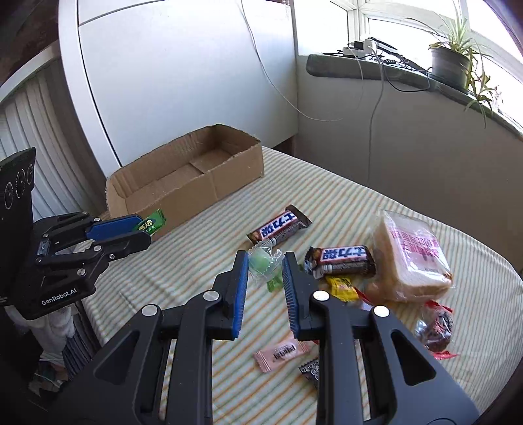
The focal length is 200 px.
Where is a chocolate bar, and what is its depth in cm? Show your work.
Pixel: (291, 220)
Edge pixels: (272, 219), (286, 239)
Apparent size = sqrt((286 - 272)**2 + (239 - 219)**2) = 24 px
True size ~ 3.0 cm
Distance = focal length * true size / apparent size = 200 * 3.0 / 24 = 25.0 cm
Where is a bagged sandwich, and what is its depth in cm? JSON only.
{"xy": [411, 262], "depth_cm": 15.5}
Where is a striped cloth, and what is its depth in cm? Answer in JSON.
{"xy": [180, 266], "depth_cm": 22.9}
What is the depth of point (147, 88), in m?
0.30
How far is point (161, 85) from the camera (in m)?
0.32
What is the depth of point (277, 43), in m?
0.47
